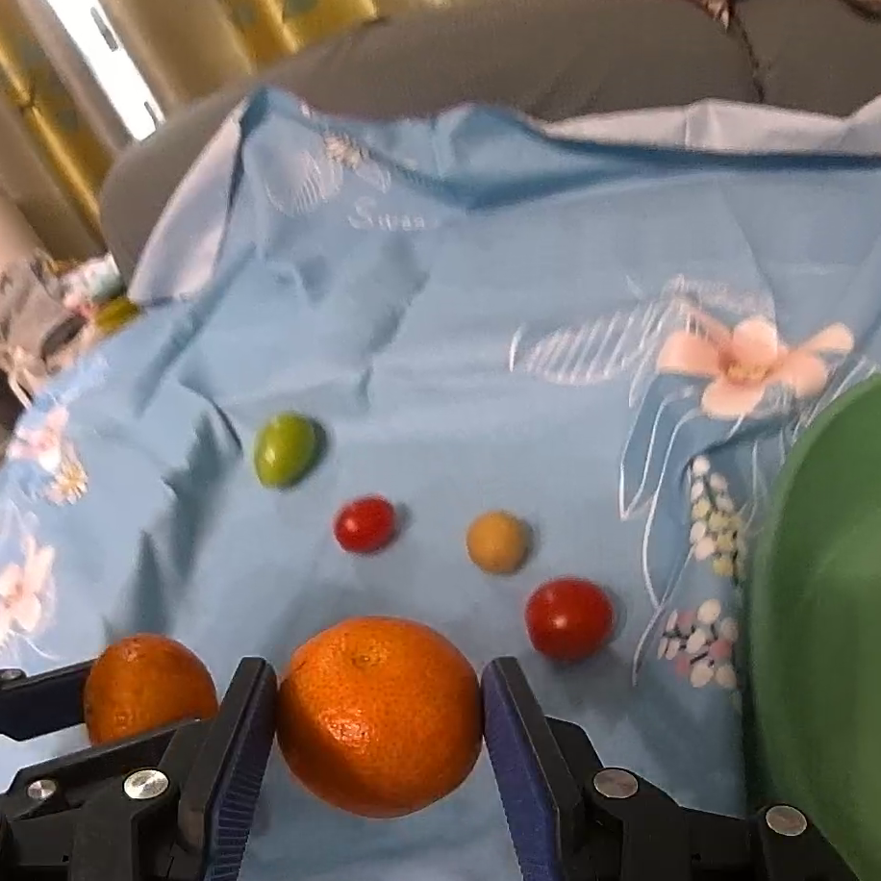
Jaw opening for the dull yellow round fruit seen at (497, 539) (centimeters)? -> roughly 2.6 cm
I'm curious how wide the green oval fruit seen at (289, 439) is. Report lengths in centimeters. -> It measures about 3.4 cm.
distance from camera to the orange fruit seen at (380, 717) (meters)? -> Looks like 0.105 m.
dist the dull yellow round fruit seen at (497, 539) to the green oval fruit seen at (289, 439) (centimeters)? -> roughly 14.3 cm
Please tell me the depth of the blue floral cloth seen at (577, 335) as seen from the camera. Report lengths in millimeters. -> Somewhere near 278 mm.
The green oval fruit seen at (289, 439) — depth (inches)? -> 12.8 in, roughly.
